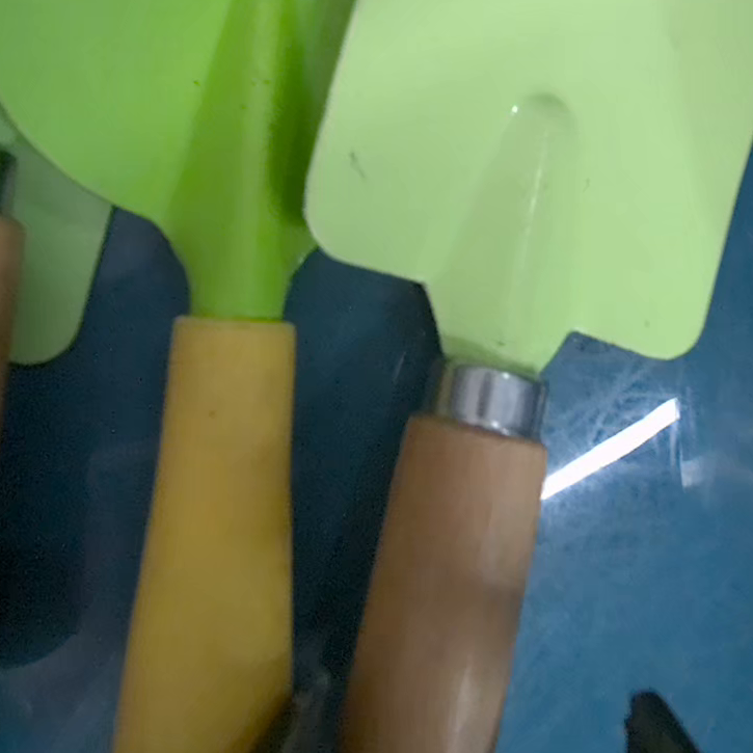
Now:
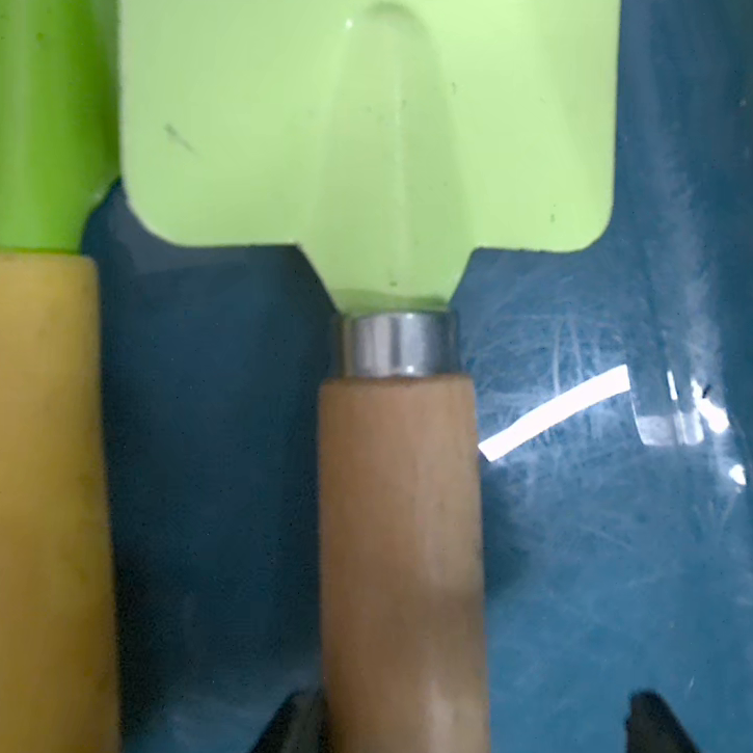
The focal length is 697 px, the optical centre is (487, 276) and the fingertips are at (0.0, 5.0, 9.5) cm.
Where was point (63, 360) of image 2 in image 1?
[272, 420]
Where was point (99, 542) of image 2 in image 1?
[286, 582]
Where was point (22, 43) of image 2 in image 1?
[256, 132]
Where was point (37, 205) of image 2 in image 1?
[254, 278]
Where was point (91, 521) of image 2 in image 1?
[283, 564]
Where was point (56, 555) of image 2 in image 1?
[255, 593]
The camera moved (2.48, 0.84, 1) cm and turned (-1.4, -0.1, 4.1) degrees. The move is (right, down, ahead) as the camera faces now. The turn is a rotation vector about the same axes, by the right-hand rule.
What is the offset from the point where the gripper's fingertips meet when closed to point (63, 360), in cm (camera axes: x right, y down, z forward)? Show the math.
In image 1: (272, 420)
Lens distortion: small
Corrected for the turn = (272, 420) rotated by (1.4, 0.1, -4.1) degrees = (285, 417)
Shift in x = 285 − 63 = 222 px
Pixels from centre = 285 − 487 = -202 px
Depth = (focal length × move right − pixels from centre × move ahead) / shift = (697 × 2.48 − (-202) × 1) / 222 = (1728.56 − (-202)) / 222 = 1930.56 / 222 = 8.7 cm
Right of the camera = (x − centre x) × depth / focal length = (63 − 487) × 8.7 / 697 = -5.3 cm
Down from the camera = (y − centre y) × depth / focal length = (360 − 276) × 8.7 / 697 = 1.0 cm
From the fingertips = (right, down, depth) − fingertips = (-5.3, 1.0, 8.7) − (0.0, 5.0, 9.5) = (-5.3, -4.0, -0.8) cm
Between the fingers? no
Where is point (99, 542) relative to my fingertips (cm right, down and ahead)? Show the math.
In image 1: (286, 582)
Lens distortion: small
Corrected for the turn = (286, 582) rotated by (1.4, 0.1, -4.1) degrees = (311, 575)
Shift in x = 311 − 99 = 212 px
Pixels from centre = 311 − 487 = -176 px
Depth = (focal length × move right − pixels from centre × move ahead) / shift = (697 × 2.48 − (-176) × 1) / 212 = (1728.56 − (-176)) / 212 = 1904.56 / 212 = 9.0 cm
Right of the camera ≈ -5.0 cm
Down from the camera ≈ 3.2 cm
From the fingertips = (right, down, depth) − fingertips = (-5.0, 3.2, 9.0) − (0.0, 5.0, 9.5) = (-5.0, -1.8, -0.5) cm
Between the fingers? no
